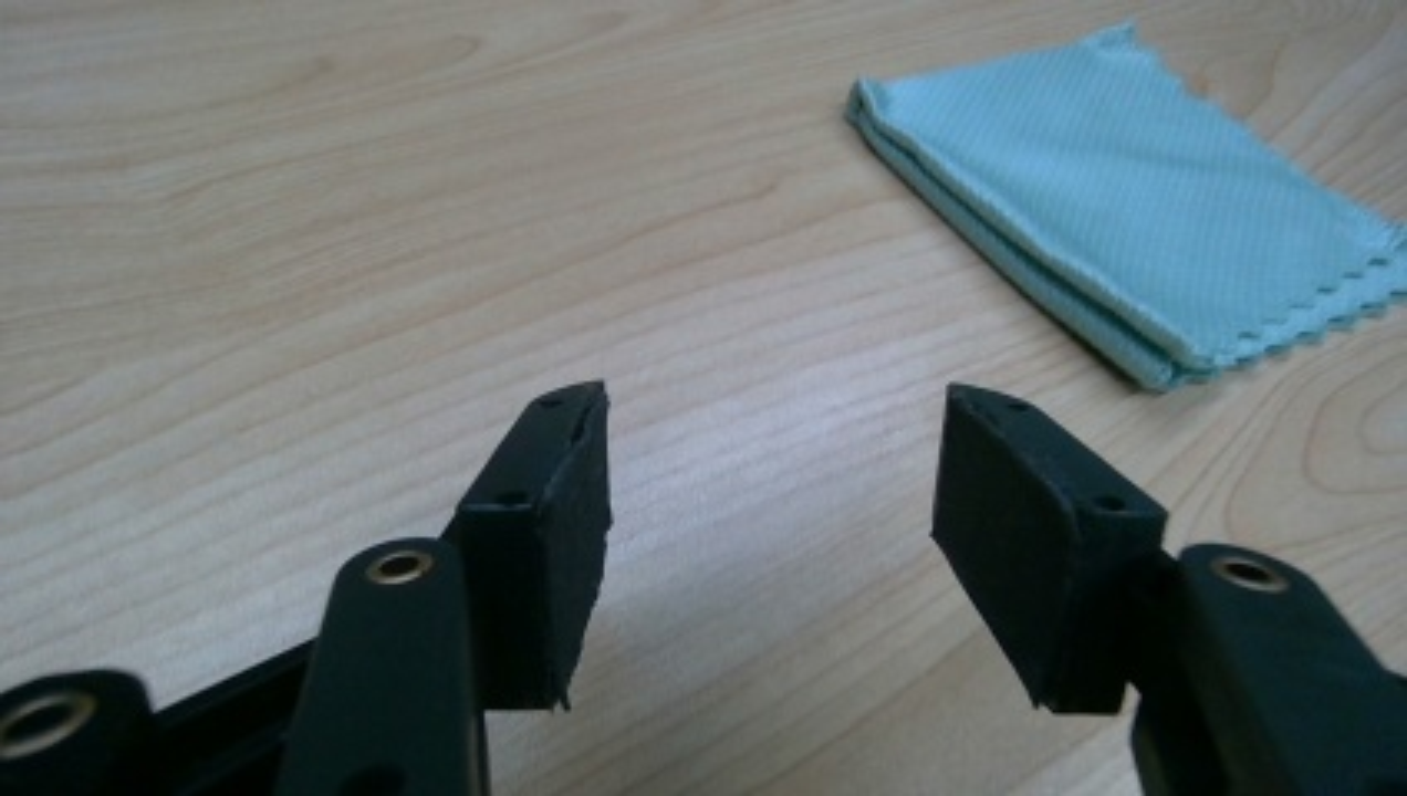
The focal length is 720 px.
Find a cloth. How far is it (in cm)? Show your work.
Pixel: (1159, 230)
Endpoints: (953, 70), (1317, 337)
Size in the image = √((1317 − 953)² + (337 − 70)²) = 451 px
Actual size ≈ 12.9 cm
Depth = focal length × actual size / size in the image = 720 × 12.9 / 451 = 20.6 cm
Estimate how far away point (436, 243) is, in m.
0.166
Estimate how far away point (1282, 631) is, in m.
0.057
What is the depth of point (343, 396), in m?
0.140
